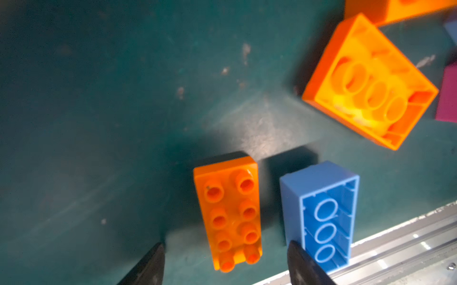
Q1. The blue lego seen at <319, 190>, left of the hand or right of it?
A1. Right.

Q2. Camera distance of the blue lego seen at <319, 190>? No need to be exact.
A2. About 8 centimeters.

